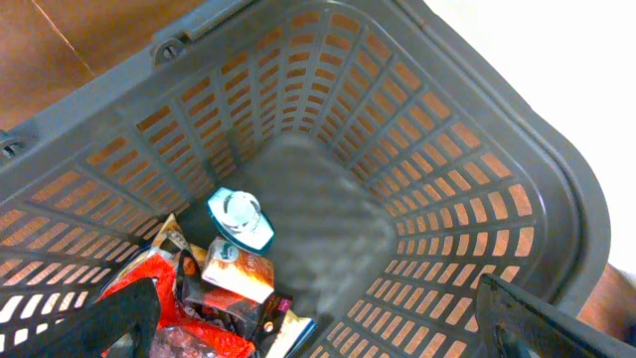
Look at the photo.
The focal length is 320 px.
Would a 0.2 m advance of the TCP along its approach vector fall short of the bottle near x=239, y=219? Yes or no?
no
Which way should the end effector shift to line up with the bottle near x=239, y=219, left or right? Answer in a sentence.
To line up with the bottle near x=239, y=219, the gripper must shift left.
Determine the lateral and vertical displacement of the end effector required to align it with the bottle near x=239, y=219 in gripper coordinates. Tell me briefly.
Go 0.060 m left and 0.064 m down.
